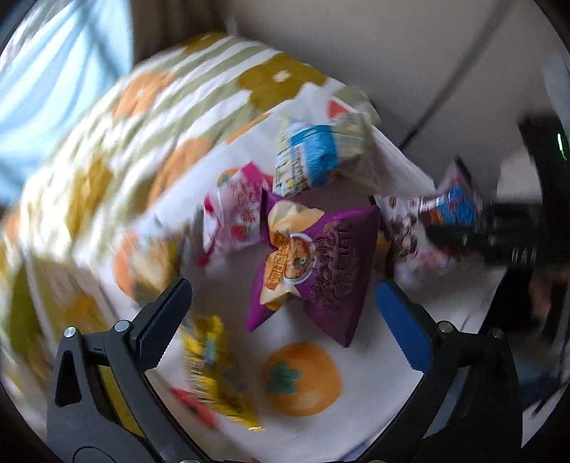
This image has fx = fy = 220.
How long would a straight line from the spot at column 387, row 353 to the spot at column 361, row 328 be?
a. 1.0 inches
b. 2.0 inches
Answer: b. 2.0 inches
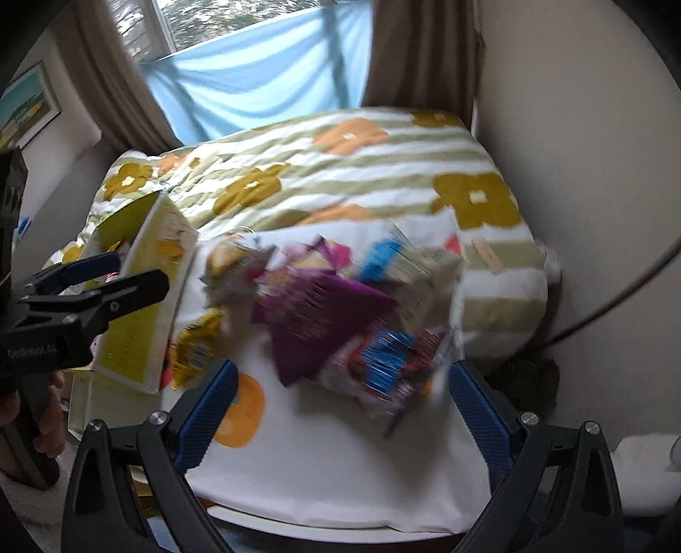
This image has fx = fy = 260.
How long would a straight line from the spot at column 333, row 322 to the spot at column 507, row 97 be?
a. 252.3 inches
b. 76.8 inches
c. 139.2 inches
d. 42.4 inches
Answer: d. 42.4 inches
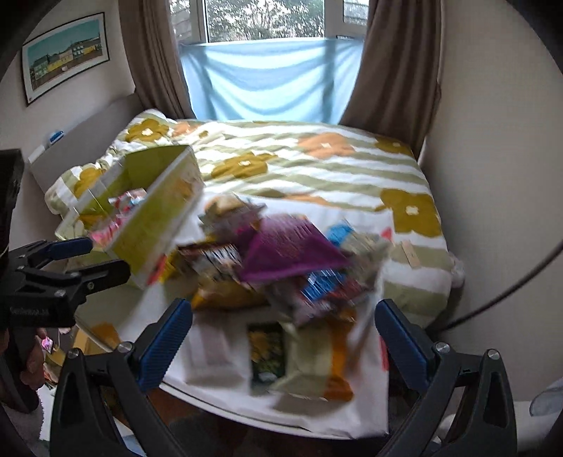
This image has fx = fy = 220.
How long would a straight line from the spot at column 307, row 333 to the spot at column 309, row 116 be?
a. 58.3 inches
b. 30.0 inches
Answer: a. 58.3 inches
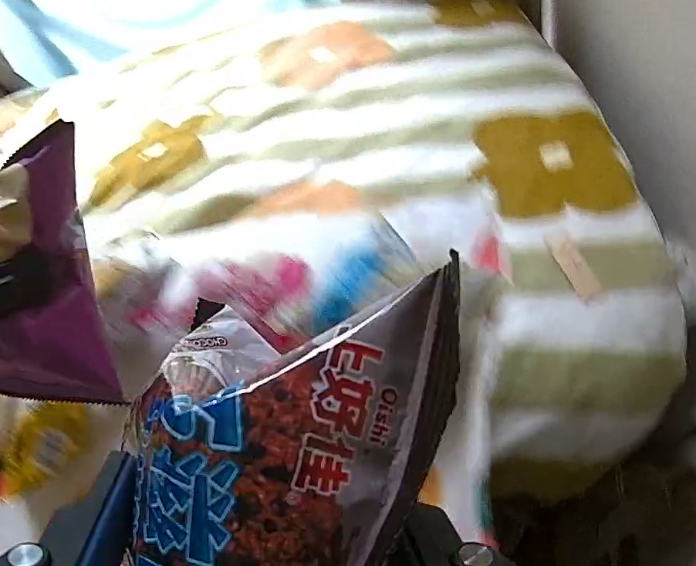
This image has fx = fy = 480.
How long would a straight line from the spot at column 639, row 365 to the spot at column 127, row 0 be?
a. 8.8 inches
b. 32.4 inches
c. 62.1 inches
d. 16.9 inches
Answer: c. 62.1 inches
